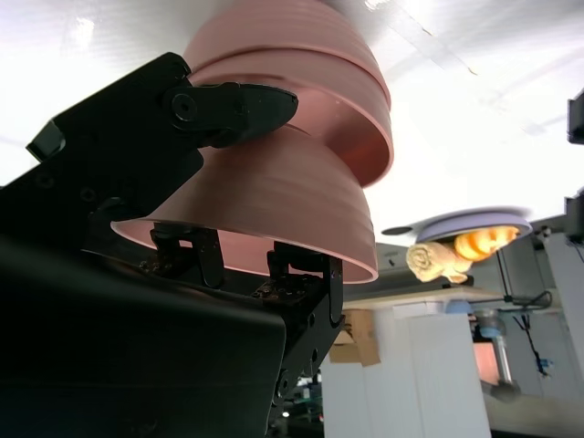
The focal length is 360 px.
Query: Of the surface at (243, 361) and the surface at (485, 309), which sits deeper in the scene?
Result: The surface at (485, 309) sits farther back.
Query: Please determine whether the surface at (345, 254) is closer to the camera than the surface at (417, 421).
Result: Yep
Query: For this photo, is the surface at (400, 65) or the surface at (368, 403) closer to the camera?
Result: The closer one is the surface at (400, 65).
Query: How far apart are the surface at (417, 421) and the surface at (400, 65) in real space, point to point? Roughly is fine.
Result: Looks like 2.2m.
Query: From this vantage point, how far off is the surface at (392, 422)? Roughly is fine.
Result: It's about 2.1m away.
